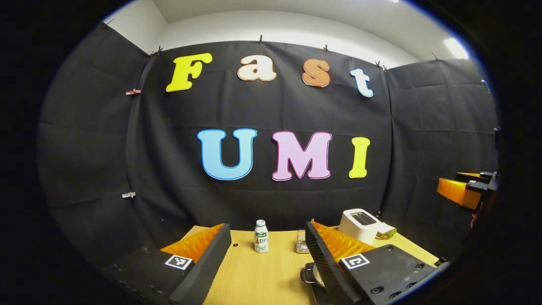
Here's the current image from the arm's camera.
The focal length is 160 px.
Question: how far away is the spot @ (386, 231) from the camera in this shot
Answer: ~51.4 cm

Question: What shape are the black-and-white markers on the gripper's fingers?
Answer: Square

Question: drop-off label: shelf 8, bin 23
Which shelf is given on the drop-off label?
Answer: Shelf 8

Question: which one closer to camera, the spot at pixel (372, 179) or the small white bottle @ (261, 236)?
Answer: the small white bottle @ (261, 236)

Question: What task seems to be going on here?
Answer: Reaching for a bottle

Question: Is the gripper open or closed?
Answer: The gripper is open.

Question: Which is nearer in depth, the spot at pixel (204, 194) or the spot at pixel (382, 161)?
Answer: the spot at pixel (204, 194)

